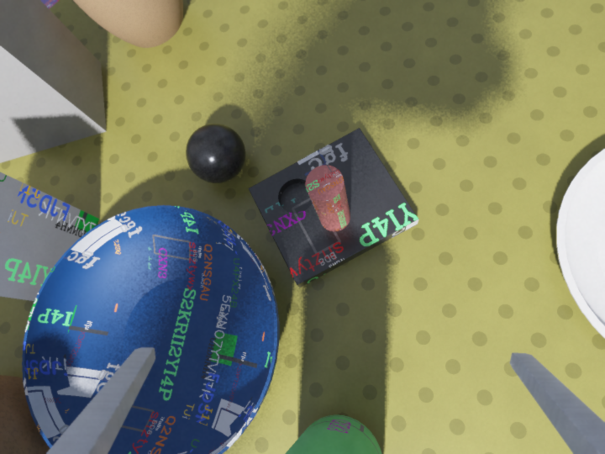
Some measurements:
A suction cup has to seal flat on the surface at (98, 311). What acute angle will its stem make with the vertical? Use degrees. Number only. 31
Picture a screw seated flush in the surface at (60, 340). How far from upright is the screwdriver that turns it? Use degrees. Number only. 52
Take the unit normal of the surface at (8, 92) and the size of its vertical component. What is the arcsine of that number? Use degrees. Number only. 0
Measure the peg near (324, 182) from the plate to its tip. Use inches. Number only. 2.4
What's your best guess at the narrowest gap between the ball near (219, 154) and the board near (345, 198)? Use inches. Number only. 0.5
